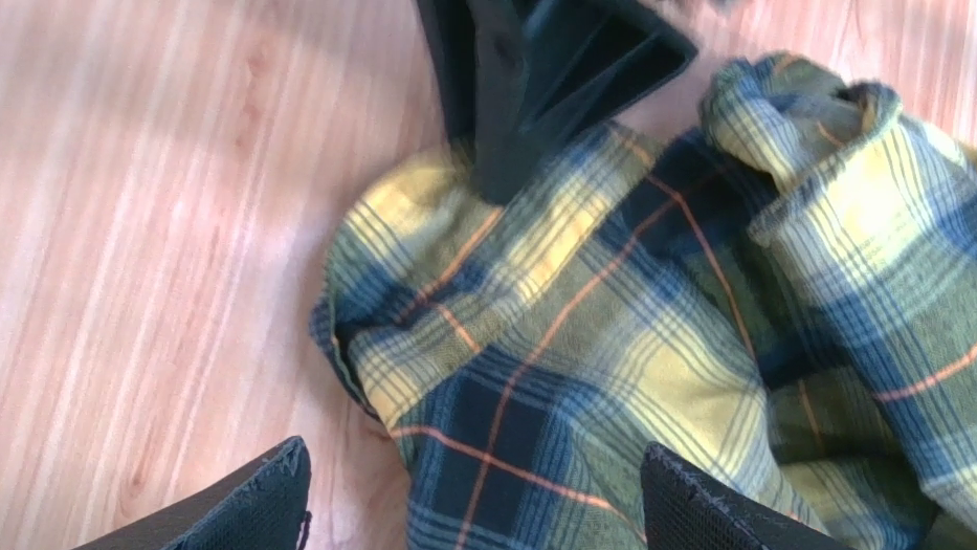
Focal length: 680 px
Query: Within 5 centimetres, is the end effector aimed at the yellow shirt located at x=740, y=306? Answer yes or no.
Result: no
Query: What's the z-distance of the yellow shirt located at x=740, y=306 from the camera?
Result: 27.2 centimetres
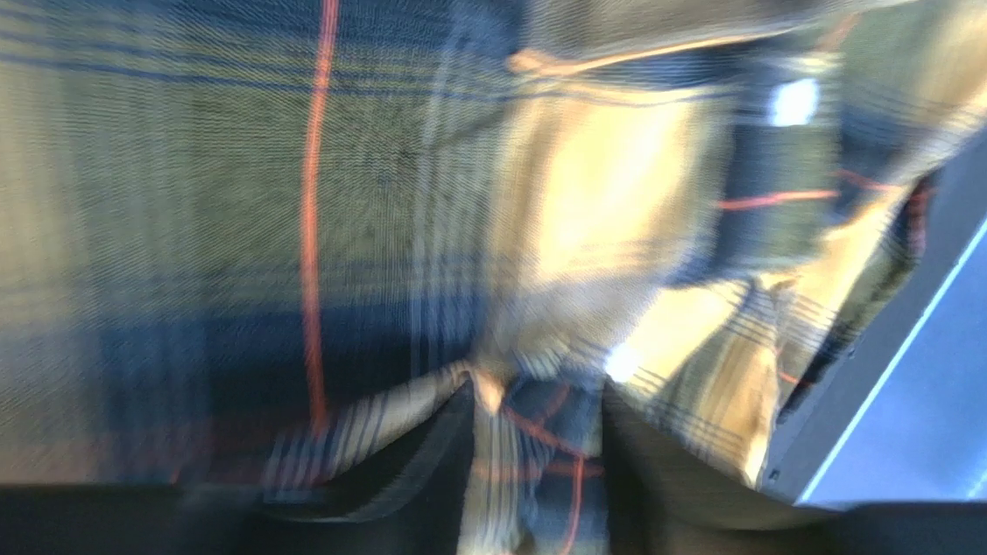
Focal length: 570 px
Query: What's the z-distance of the shirt located at x=169, y=196 from the camera?
Result: 11.5 centimetres
